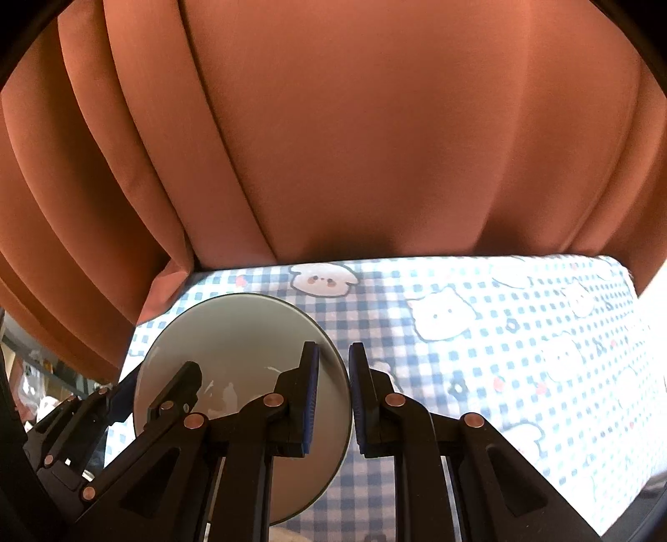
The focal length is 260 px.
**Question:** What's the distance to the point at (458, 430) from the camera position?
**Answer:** Approximately 6.5 cm.

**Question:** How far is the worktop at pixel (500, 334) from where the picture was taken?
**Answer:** Approximately 31.4 cm.

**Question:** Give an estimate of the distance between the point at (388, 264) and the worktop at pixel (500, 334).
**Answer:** Approximately 21.1 cm.

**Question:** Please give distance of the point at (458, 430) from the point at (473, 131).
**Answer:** Approximately 31.5 cm.

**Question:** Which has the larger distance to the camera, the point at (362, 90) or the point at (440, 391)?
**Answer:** The point at (440, 391).

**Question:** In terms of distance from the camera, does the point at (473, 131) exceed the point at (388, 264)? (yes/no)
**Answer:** No.

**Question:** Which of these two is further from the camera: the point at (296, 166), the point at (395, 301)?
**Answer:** The point at (395, 301).

